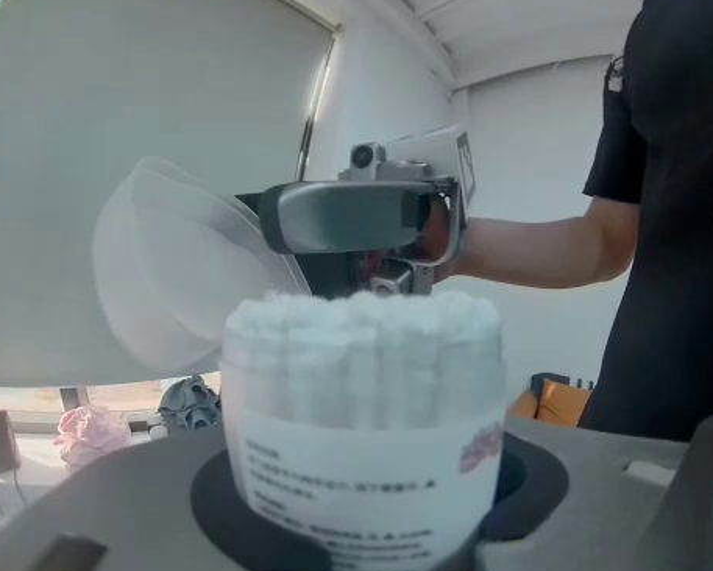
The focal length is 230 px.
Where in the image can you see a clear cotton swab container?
[362, 412]

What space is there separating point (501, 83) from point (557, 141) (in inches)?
28.98

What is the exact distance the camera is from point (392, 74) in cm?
114.1

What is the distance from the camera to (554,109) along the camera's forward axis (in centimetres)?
107.3

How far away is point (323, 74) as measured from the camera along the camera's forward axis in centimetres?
107.3

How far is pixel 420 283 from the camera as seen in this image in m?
0.17

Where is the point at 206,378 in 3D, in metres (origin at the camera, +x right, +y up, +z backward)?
(-0.655, -0.401, -0.917)

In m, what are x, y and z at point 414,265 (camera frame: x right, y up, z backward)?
(0.042, 0.014, -0.166)

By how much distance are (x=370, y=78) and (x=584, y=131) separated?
4.679 ft

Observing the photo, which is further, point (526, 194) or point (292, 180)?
point (526, 194)

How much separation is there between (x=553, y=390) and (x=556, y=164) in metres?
1.42

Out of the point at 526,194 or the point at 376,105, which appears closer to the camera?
the point at 376,105

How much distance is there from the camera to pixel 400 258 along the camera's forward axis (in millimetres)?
171

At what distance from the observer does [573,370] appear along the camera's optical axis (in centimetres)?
99.8

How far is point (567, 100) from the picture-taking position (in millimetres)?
999

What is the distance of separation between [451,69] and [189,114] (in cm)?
194.2

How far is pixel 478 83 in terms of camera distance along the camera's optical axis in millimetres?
1454
